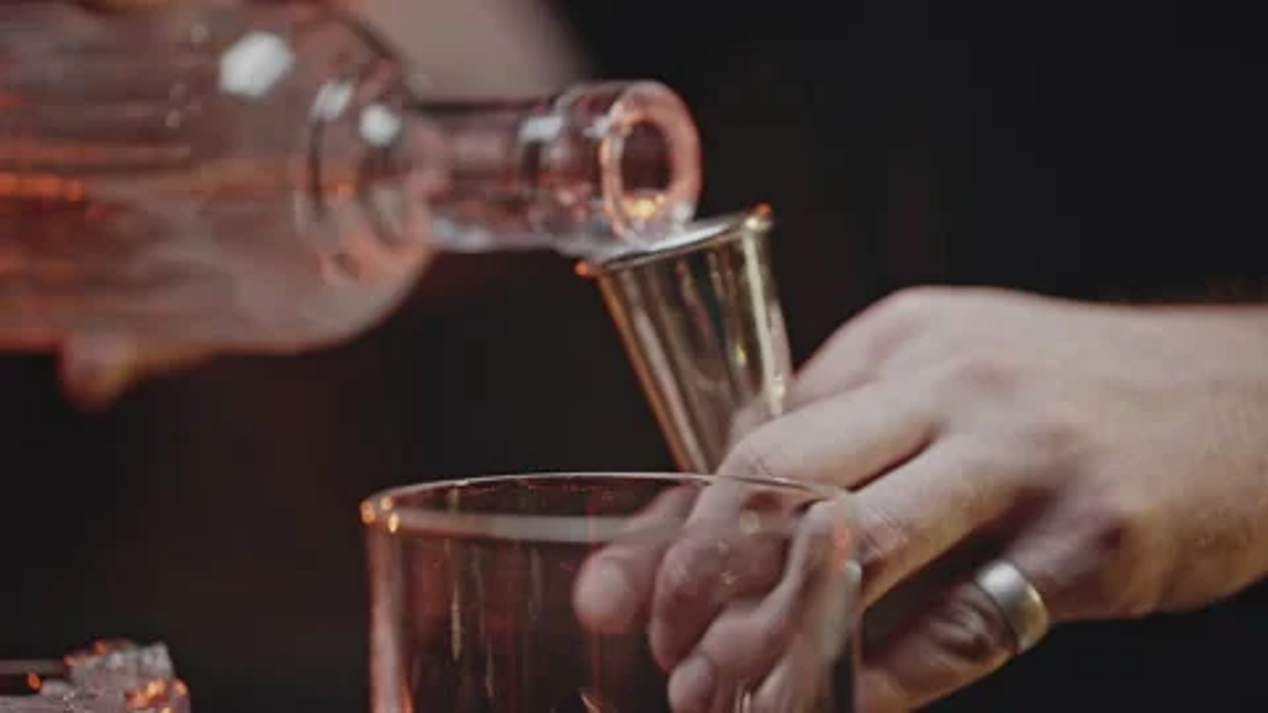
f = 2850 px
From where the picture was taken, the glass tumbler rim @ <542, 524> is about 44.9cm away.
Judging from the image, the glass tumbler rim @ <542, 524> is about 7.7cm long.
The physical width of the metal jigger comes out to 3.4cm.
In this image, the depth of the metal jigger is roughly 60.3cm.
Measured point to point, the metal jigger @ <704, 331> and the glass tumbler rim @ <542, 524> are 16.0cm apart.
